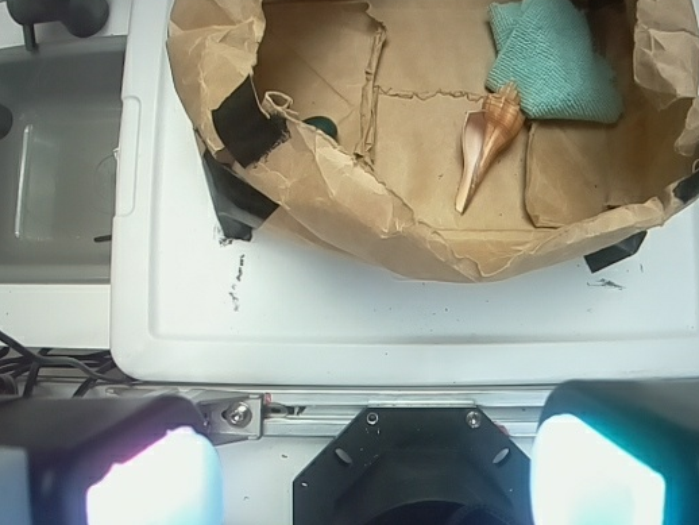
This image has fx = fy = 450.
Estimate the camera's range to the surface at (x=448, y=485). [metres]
0.195 m or so.
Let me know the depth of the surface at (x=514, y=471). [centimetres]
It's roughly 23.7 cm from the lens.
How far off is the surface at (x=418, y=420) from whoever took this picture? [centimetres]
Somewhere near 25.7 cm.
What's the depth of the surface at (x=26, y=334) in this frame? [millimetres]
It's 288 mm away.
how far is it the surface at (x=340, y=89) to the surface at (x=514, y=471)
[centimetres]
~25.2 cm
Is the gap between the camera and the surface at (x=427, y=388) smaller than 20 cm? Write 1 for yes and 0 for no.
0
